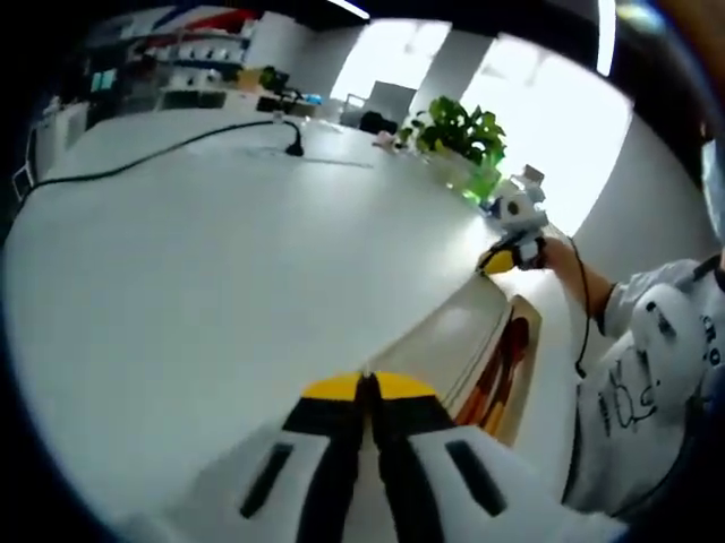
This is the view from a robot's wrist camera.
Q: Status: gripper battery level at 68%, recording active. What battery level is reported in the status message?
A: 68%
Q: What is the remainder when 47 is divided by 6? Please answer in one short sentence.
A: The remainder is 5.
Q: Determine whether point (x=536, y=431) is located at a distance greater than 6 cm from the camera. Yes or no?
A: Yes
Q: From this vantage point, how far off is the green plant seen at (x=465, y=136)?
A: Around 75.3 cm
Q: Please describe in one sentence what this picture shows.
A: A wide-angle view shows a gripper with yellow tips above a large white surface, with a black cable, a leafy plant, a tray of utensils and a person in light clothing holding a similar device on the right.
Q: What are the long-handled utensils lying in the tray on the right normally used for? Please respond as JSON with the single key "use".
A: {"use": "eating, serving or stirring food"}
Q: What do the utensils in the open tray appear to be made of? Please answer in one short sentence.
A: They appear to be made of wood.
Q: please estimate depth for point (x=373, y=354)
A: Around 14.4 cm
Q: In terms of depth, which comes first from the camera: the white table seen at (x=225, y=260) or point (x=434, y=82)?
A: The white table seen at (x=225, y=260)
